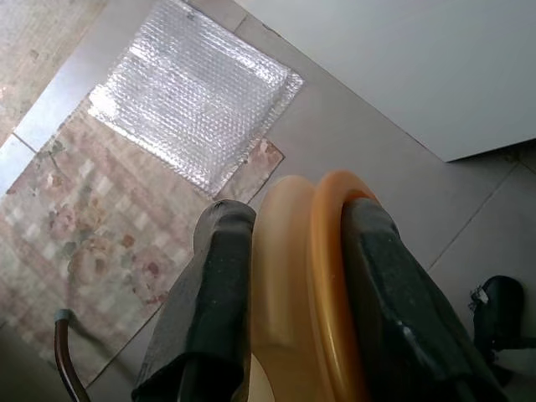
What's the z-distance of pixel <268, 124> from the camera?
660 mm.
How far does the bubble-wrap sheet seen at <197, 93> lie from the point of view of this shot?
667 mm.
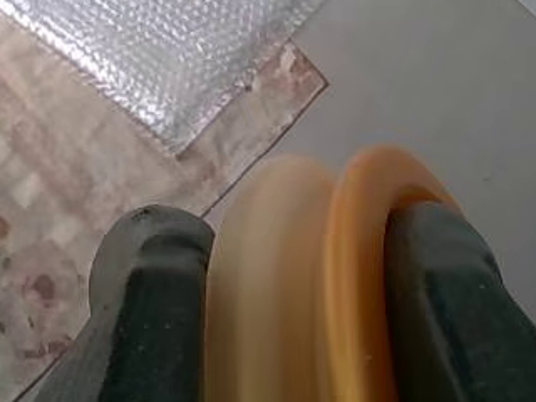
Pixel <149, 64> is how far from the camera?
662 mm.
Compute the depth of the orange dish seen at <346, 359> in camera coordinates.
70 mm.
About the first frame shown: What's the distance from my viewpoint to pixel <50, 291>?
706 mm.
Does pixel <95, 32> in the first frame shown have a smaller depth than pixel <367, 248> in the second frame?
No.
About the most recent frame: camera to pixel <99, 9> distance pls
662 mm.
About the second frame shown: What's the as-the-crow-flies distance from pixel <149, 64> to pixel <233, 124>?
101 mm.
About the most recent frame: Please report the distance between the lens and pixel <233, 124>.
661 mm.
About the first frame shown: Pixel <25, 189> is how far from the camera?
707 mm.
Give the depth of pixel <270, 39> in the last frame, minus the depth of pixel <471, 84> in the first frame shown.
263 mm.
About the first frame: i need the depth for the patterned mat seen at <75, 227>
699 mm.
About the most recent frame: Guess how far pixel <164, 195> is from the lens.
666 mm.
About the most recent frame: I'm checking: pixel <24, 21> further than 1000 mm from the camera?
No.
